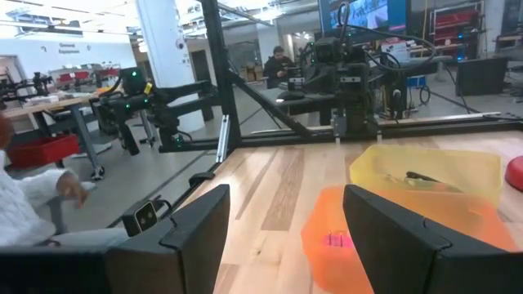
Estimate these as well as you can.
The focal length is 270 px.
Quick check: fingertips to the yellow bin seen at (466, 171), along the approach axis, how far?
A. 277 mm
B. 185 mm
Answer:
A.
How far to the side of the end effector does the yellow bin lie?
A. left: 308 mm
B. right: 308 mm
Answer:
B.
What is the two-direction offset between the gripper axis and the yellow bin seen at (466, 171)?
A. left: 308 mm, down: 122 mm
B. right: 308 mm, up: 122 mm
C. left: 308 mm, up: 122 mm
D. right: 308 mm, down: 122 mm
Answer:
D.
